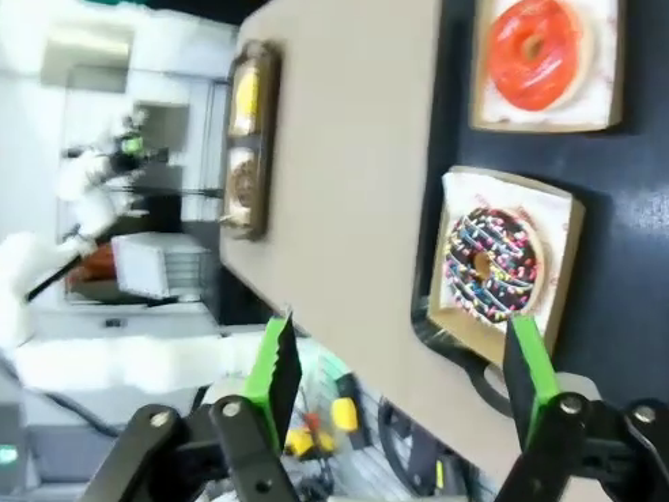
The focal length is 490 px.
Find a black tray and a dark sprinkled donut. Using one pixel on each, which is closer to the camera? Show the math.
Black tray: pixel (647, 177), depth ≈ 30.8 cm
Dark sprinkled donut: pixel (492, 252), depth ≈ 37.4 cm
Depths: 30.8 < 37.4
Closer: black tray
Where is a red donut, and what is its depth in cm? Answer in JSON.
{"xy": [532, 60], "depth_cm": 35.3}
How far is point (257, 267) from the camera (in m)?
0.95
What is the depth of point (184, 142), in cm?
419.4
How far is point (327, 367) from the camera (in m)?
0.98
